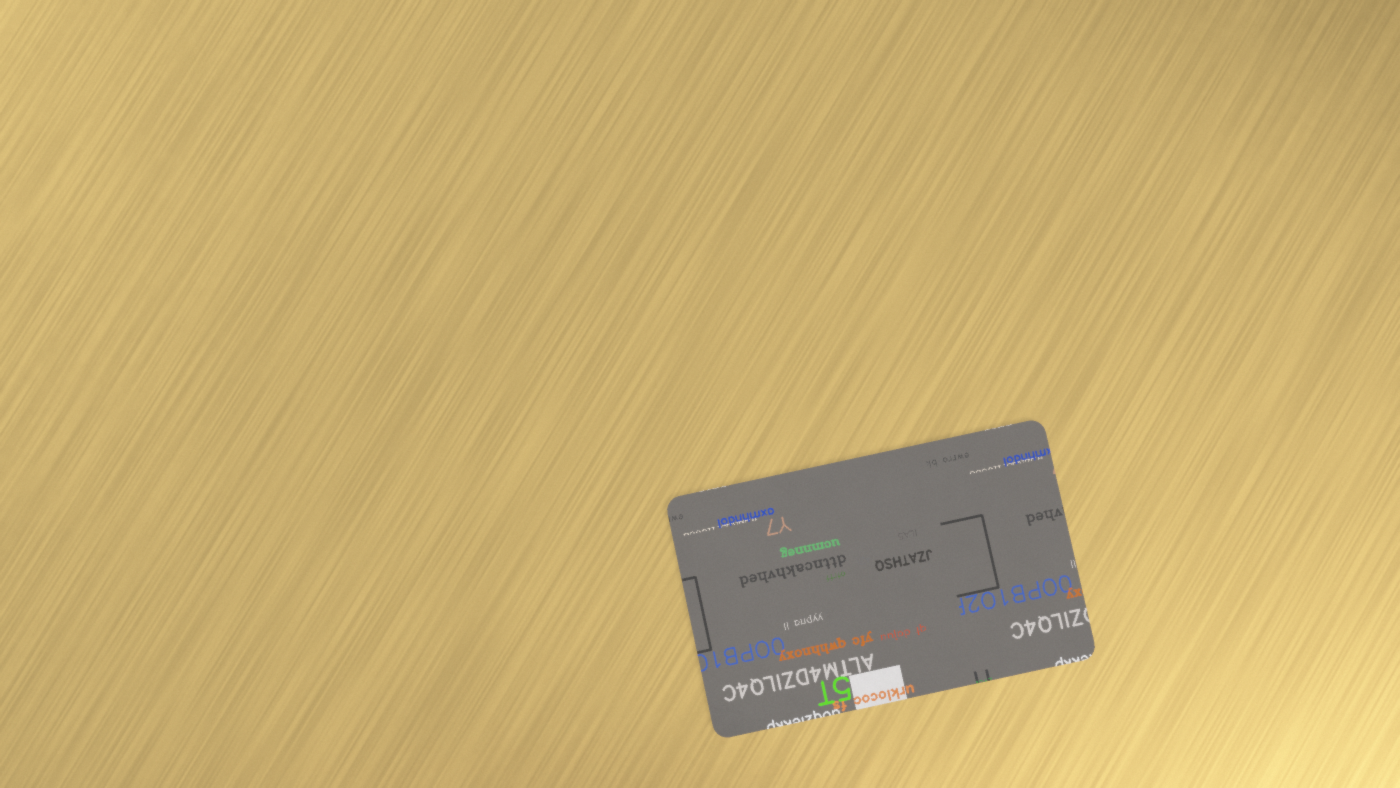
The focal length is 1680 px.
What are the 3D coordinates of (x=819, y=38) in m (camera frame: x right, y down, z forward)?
(0.027, -0.081, 0.382)

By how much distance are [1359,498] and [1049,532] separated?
7.0 cm

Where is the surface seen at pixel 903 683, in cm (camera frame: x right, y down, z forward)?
(4.5, 6.4, 37.0)

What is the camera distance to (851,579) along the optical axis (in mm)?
372

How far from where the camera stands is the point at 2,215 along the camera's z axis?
14.91 inches

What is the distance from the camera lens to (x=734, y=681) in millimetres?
370

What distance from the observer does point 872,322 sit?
377mm

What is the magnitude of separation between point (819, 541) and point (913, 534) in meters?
0.02

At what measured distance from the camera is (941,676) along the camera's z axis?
14.57 inches

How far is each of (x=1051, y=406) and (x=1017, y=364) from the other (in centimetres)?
1.2

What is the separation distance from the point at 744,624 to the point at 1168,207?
133 mm

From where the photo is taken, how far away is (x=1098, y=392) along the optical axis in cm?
37.6

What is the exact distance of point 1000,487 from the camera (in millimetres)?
373

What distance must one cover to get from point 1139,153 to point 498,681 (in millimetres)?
186

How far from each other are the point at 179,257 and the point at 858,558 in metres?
0.17

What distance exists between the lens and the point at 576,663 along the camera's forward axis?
371 millimetres

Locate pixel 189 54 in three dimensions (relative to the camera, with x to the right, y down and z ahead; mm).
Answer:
(-116, -77, 381)

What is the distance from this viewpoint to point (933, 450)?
14.72 inches
